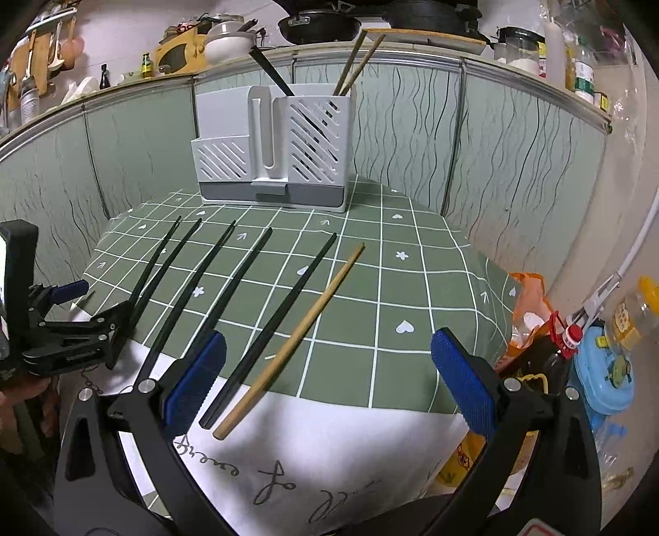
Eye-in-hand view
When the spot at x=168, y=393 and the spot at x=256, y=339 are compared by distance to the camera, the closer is the spot at x=168, y=393.
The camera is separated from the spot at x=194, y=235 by 303 mm.
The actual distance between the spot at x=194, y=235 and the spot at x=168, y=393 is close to 284 mm.
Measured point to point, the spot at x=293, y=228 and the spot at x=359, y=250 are 92 mm apart.
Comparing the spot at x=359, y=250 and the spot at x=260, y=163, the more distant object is the spot at x=260, y=163.
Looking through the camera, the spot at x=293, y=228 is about 316 mm away.
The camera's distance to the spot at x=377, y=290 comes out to 234 mm.
